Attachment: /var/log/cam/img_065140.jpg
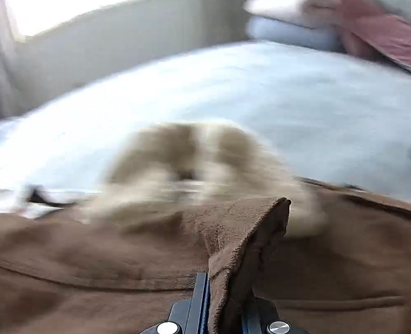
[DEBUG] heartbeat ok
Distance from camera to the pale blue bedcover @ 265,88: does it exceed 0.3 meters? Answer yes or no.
yes
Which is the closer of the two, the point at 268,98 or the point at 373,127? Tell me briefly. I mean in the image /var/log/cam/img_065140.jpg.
The point at 373,127 is nearer the lens.
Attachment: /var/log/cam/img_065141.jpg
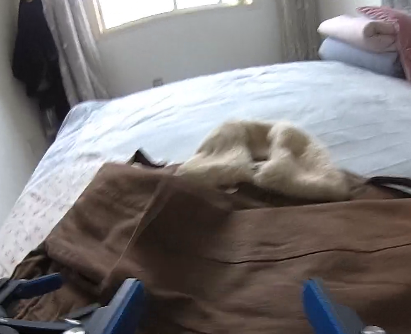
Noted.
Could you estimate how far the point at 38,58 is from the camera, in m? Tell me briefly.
Around 1.506 meters.
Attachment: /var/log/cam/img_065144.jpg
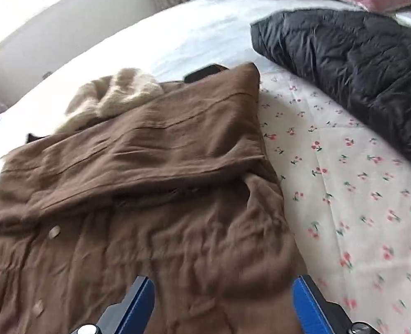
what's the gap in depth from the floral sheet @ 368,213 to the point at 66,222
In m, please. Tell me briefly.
0.071 meters more distance.
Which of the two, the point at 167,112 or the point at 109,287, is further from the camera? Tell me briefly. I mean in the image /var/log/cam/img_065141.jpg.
It's the point at 167,112.
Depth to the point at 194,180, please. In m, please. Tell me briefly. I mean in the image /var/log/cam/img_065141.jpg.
Somewhere near 0.345 meters.
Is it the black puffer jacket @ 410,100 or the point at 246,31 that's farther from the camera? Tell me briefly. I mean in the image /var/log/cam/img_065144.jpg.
The point at 246,31, I'd say.
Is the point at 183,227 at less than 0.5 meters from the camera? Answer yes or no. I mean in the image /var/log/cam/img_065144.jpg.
yes
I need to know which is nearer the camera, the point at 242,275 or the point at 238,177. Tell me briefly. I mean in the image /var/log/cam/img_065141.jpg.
Looks like the point at 242,275.
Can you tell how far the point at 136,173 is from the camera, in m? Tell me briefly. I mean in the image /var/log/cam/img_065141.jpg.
0.353 meters.
